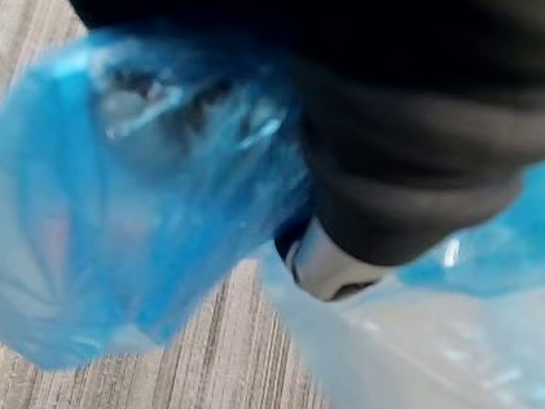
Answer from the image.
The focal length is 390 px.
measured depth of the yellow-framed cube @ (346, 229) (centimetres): No yellow-framed cube visible.
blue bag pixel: (117, 214)
